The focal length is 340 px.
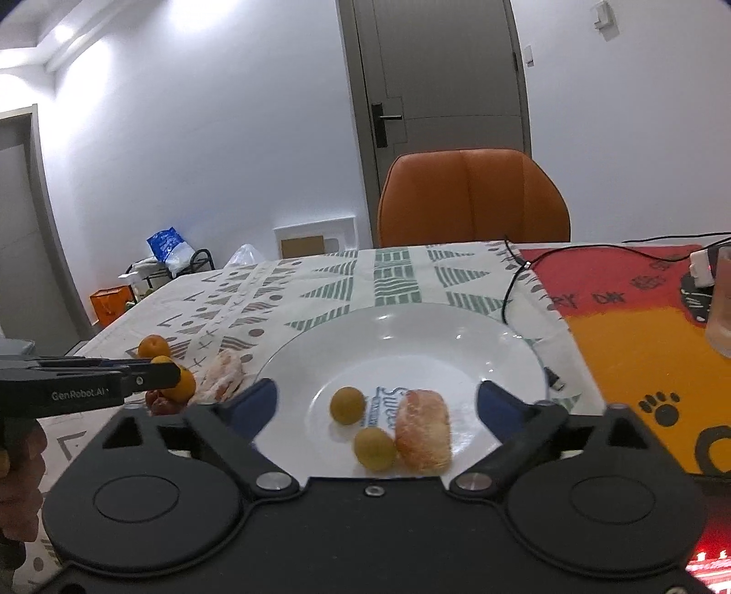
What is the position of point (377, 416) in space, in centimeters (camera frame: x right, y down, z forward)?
(0.2, 8.4, 24.0)

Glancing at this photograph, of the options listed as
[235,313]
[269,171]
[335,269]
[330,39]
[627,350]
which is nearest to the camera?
[627,350]

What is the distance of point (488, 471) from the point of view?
0.06 m

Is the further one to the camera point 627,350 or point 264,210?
point 264,210

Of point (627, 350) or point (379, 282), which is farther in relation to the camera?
point (379, 282)

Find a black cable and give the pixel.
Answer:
[508, 292]

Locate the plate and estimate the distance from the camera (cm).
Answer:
(410,333), 30.3 cm

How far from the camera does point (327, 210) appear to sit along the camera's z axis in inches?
69.32

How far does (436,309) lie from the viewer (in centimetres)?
30.5

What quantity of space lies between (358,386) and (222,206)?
1.85 m

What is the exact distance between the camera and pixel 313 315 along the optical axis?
0.40 metres

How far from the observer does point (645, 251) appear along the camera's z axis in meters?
0.46

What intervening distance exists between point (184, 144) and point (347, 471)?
2.08 m

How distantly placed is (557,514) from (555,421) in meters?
0.04

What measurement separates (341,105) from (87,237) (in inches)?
85.41

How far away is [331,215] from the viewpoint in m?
1.77

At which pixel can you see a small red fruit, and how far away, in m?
(158, 404), 0.252 m

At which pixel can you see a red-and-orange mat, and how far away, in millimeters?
[639, 337], 275 millimeters

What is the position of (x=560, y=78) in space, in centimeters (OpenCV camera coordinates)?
(74.3, -89.1, 99.7)

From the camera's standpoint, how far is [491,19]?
4.012 ft

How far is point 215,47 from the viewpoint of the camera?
1.36m
